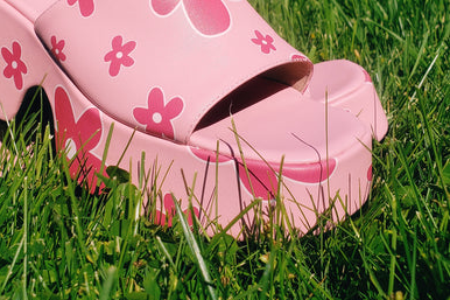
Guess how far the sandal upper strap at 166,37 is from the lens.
0.449 m
